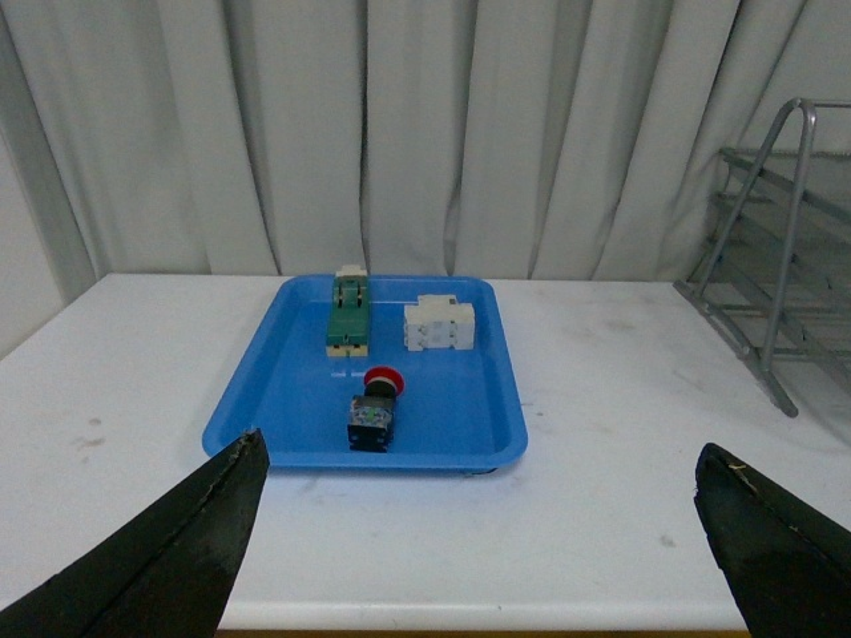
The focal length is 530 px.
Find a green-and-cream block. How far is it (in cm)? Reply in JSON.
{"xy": [349, 320], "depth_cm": 60.0}
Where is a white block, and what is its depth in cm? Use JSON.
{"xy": [439, 326], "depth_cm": 59.1}
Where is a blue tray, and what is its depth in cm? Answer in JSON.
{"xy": [273, 386], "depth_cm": 53.6}
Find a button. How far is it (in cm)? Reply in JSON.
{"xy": [374, 411], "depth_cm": 46.0}
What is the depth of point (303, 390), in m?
0.532
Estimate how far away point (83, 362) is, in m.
0.561
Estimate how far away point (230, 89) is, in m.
0.600
